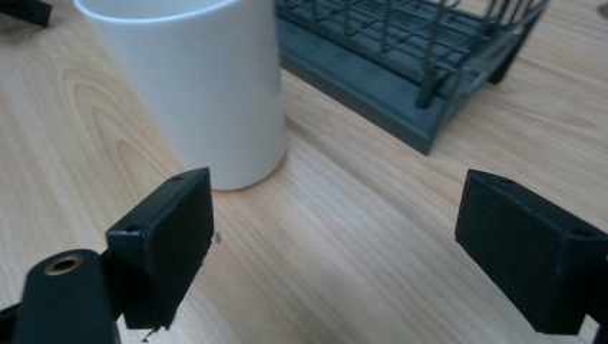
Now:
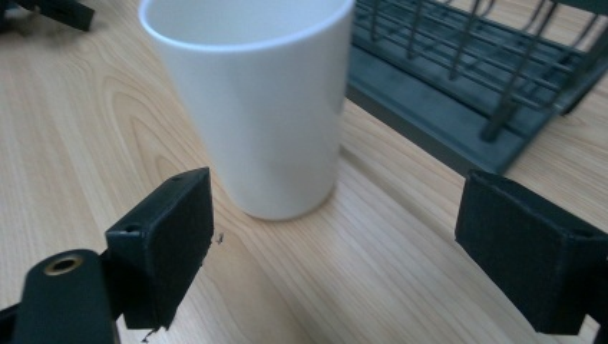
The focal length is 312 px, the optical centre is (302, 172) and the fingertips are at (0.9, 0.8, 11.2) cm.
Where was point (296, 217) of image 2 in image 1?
[248, 186]
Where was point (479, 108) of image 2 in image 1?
[414, 78]
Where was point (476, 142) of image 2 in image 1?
[413, 109]
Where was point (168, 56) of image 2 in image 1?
[104, 33]
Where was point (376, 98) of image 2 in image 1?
[322, 74]
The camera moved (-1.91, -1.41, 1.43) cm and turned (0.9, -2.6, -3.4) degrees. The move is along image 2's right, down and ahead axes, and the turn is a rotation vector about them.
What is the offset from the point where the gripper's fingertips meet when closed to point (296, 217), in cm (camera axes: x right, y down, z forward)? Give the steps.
Same point in image 1: (248, 186)
Lens distortion: small
With the camera's turn undone = (248, 186) rotated by (-0.9, 2.6, 3.4) degrees = (262, 188)
Disparity in x = 262 - 296 = -34 px
Pixels from centre = 262 - 302 = -40 px
Depth = (focal length * move right - pixels from centre * move ahead) / disparity = (312 * (-1.91) - (-40) * 1.43) / (-34) = (-595.92 - (-57.2)) / (-34) = -538.72 / (-34) = 15.8 cm
Right of the camera = (x - centre x) * depth / focal length = (296 - 302) * 15.8 / 312 = -0.3 cm
Down from the camera = (y - centre y) * depth / focal length = (217 - 172) * 15.8 / 312 = 2.3 cm
Offset = (right, down, depth) - fingertips = (-0.3, 2.3, 15.8) - (0.9, 0.8, 11.2) = (-1.2, 1.5, 4.6) cm
Between the fingers? no
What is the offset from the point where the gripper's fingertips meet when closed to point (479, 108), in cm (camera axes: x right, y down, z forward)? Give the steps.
Same point in image 1: (414, 78)
Lens distortion: small
With the camera's turn undone = (414, 78) rotated by (-0.9, 2.6, 3.4) degrees = (435, 89)
Disparity in x = 435 - 479 = -44 px
Pixels from centre = 435 - 302 = 133 px
Depth = (focal length * move right - pixels from centre * move ahead) / disparity = (312 * (-1.91) - 133 * 1.43) / (-44) = (-595.92 - 190.19) / (-44) = -786.11 / (-44) = 17.9 cm
Right of the camera = (x - centre x) * depth / focal length = (479 - 302) * 17.9 / 312 = 10.2 cm
Down from the camera = (y - centre y) * depth / focal length = (108 - 172) * 17.9 / 312 = -3.7 cm
Offset = (right, down, depth) - fingertips = (10.2, -3.7, 17.9) - (0.9, 0.8, 11.2) = (9.3, -4.5, 6.7) cm
Between the fingers? no
